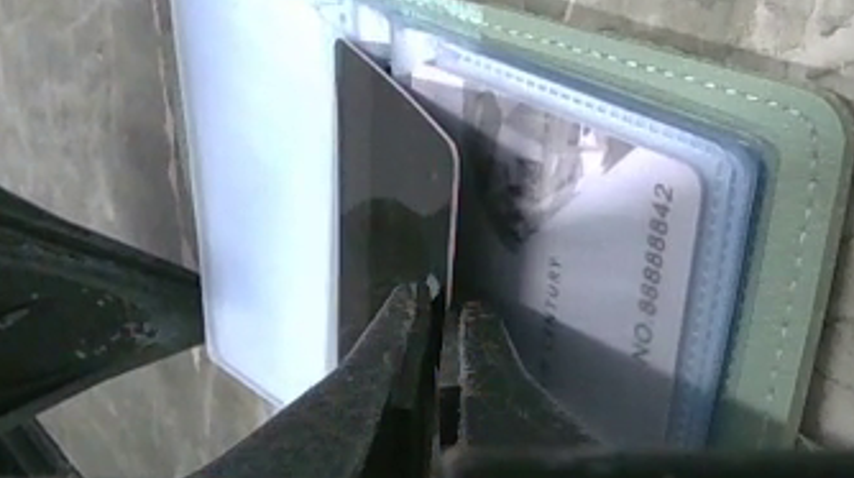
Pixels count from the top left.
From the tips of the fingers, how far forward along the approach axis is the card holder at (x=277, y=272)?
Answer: 3.5 centimetres.
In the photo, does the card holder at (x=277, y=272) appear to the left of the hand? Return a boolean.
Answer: True
